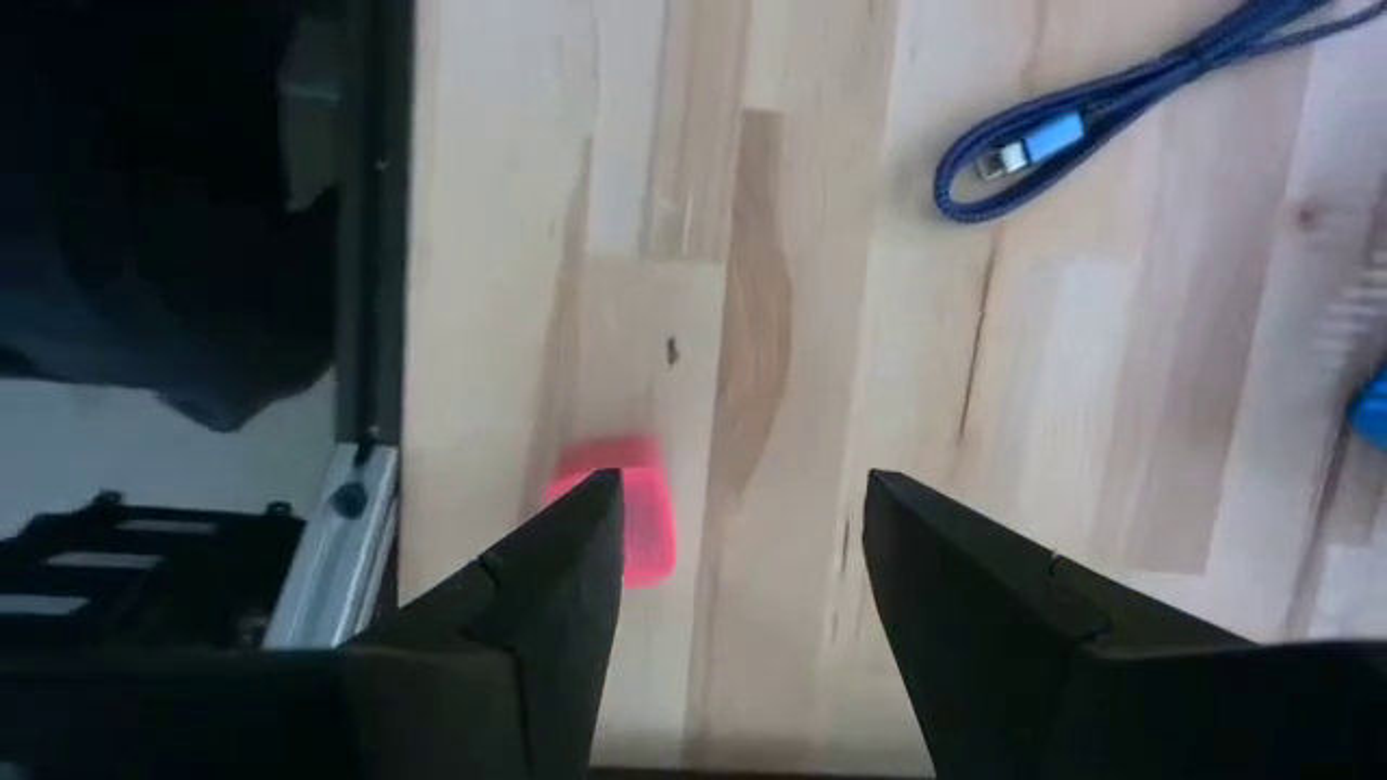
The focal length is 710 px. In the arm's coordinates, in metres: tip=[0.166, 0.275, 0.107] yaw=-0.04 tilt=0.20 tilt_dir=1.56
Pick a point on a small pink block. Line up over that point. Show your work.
Small pink block: at (662, 555)
Spot straight below the gripper: (724, 392)
Gap right in the image ≈ -0.019 m
Gap up in the image ≈ -0.048 m
Image right, in the arm's axes = (cos(yaw), sin(yaw)) = (cos(-0.04), sin(-0.04)) = (0.999, -0.040)
Image up, in the arm's axes = (-sin(yaw), cos(yaw)) = (0.040, 0.999)
Move = gap right × image right + gap up × image up = -0.019 × (0.999, -0.040) + (-0.048) × (0.040, 0.999) = (-0.021, -0.047) m
Target = tip + move = (0.166, 0.275) + (-0.021, -0.047) = (0.145, 0.228) m
Length of the move = √((-0.021)² + (-0.047)²) = 0.051 m
Lined up before the move (within 0.02 m)? 0.051 ≥ 0.02, so no
